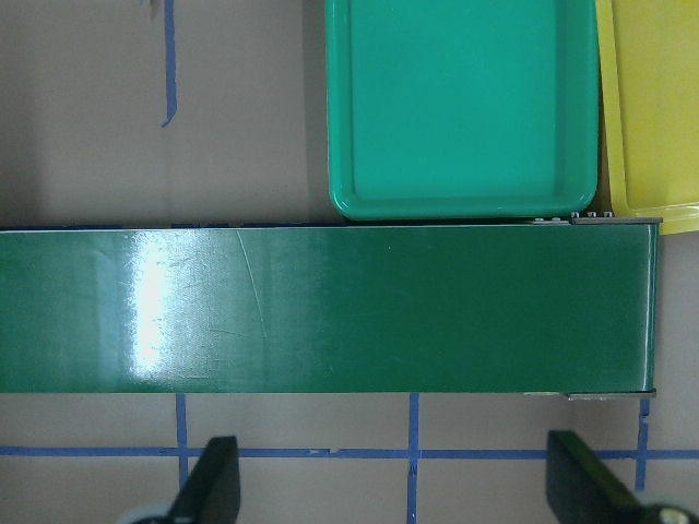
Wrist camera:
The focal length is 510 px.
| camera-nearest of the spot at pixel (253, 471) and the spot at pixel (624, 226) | the spot at pixel (624, 226) |
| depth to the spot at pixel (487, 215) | 48.4 cm |
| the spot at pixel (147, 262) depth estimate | 45.9 cm |
